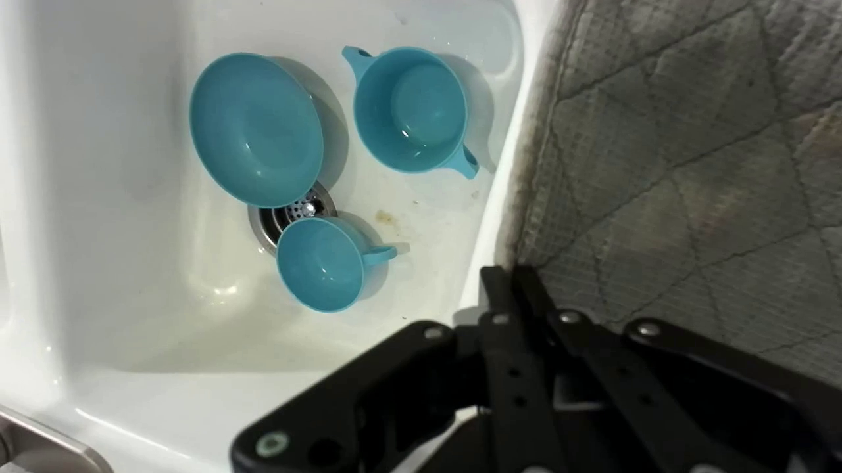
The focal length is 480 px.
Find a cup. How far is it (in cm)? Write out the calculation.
Pixel: (318, 263)
Opposite edges: (279, 239), (365, 284)
Apparent size = sqrt((365 - 279)**2 + (284 - 239)**2) = 97 px
Actual size ~ 9.8 cm
Depth = focal length * actual size / apparent size = 480 * 9.8 / 97 = 48.5 cm
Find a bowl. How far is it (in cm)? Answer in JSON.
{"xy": [256, 128], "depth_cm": 48.0}
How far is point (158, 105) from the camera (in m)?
0.47
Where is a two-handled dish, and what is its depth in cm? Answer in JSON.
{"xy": [411, 109], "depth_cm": 42.5}
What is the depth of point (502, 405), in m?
0.09
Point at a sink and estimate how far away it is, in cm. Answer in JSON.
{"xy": [119, 196], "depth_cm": 46.2}
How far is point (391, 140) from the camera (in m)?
0.42
